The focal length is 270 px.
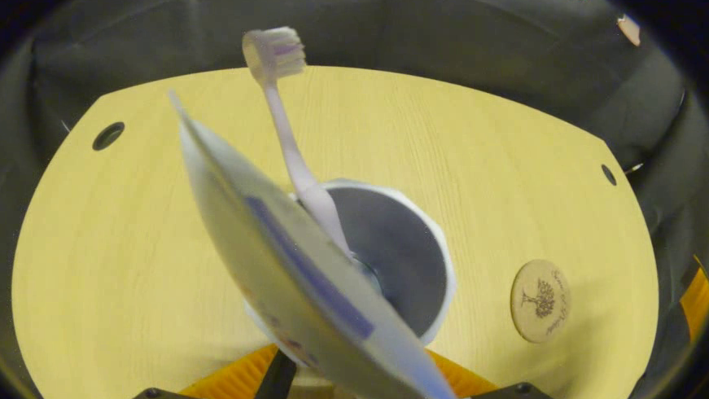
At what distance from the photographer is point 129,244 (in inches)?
6.77

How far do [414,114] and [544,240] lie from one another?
0.765 ft

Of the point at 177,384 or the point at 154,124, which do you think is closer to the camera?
the point at 177,384

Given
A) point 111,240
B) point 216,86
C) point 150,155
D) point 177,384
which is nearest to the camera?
point 177,384

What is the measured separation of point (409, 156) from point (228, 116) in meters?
0.213

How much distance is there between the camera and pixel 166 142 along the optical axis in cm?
23.7

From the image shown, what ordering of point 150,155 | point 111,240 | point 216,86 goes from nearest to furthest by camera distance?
point 111,240 → point 150,155 → point 216,86

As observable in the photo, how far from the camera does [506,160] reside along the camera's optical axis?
0.965 feet

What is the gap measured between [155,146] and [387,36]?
39.4 cm

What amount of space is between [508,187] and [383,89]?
0.216 meters

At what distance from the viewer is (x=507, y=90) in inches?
16.80

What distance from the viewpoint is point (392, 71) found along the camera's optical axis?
0.418m

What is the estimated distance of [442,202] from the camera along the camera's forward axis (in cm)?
24.3

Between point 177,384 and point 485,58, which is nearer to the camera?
point 177,384

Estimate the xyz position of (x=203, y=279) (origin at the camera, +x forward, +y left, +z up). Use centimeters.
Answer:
(17.3, 11.9, -7.1)

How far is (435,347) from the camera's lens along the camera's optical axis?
6.64 inches

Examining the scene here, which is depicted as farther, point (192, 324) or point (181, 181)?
point (181, 181)

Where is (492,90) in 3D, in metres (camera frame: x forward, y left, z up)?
(0.432, -0.282, 0.254)

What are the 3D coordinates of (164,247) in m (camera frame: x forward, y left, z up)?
(0.179, 0.165, -0.044)

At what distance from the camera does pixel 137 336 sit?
0.130 metres

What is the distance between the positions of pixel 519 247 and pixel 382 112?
23.2 cm

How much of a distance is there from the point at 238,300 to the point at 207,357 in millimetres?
62

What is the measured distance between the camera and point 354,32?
13.79 inches
